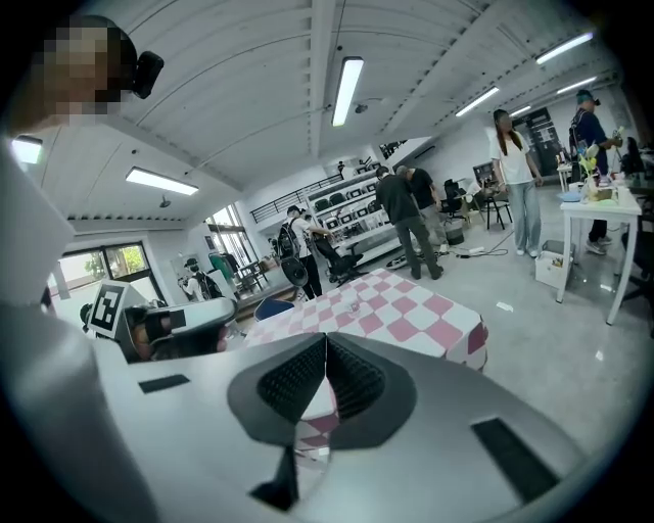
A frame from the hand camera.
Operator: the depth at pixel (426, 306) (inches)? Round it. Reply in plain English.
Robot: The estimated depth of pixel (426, 306) from the camera is 16 in.
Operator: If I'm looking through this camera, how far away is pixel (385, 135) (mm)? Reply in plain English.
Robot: Measured from the camera, pixel (385, 135) is 3206 mm away.
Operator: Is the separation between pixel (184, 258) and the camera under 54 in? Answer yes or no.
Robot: no
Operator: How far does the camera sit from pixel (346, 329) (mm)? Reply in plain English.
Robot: Pixel (346, 329) lies at roughly 479 mm from the camera.
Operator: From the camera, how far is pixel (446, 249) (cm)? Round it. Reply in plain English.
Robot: From the lens, pixel (446, 249) is about 222 cm away.
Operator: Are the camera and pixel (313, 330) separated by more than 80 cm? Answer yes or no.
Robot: no
